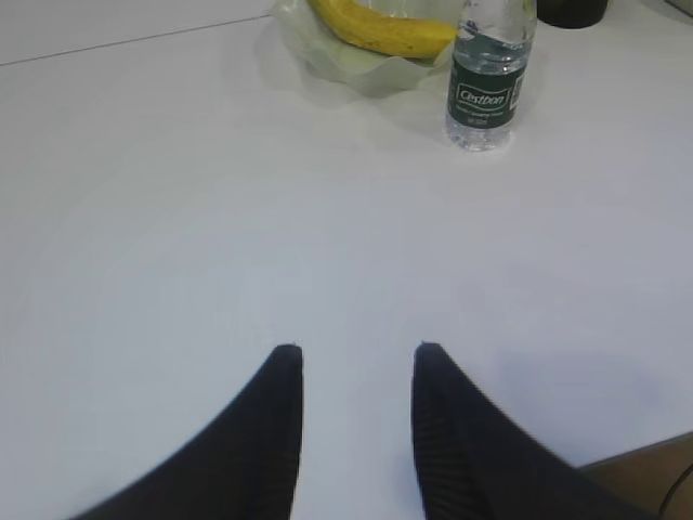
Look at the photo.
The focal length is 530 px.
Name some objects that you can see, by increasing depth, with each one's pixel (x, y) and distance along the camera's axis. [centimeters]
clear plastic water bottle: [494, 41], 40.2 cm
pale green bowl: [369, 73], 51.2 cm
yellow banana: [361, 26], 57.5 cm

